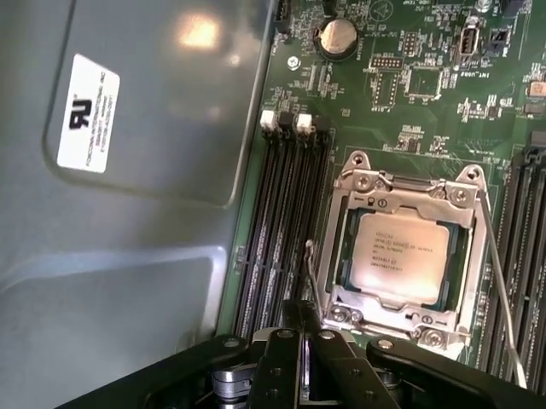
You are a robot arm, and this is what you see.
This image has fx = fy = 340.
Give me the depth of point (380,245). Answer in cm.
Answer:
16.7 cm.
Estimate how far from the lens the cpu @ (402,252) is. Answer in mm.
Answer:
About 164 mm from the camera.
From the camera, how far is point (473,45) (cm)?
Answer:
It's roughly 15.8 cm from the lens.
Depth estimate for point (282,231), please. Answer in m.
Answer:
Approximately 0.187 m.
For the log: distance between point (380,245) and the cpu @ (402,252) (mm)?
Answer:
10 mm
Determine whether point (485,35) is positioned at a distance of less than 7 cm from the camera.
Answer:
No
